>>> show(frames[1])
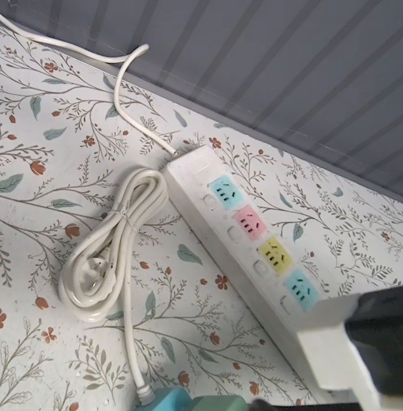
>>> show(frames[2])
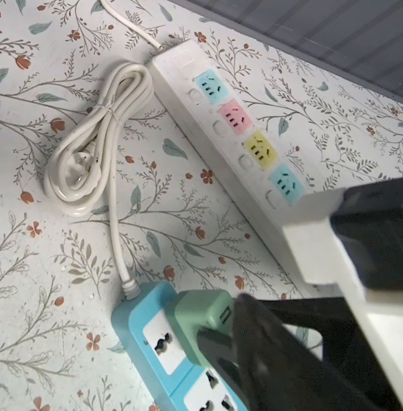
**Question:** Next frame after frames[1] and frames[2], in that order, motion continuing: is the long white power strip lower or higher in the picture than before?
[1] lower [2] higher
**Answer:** [2] higher

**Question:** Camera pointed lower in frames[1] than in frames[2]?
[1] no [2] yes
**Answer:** [1] no

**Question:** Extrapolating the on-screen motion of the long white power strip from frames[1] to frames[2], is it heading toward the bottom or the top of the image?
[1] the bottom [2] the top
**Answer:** [2] the top

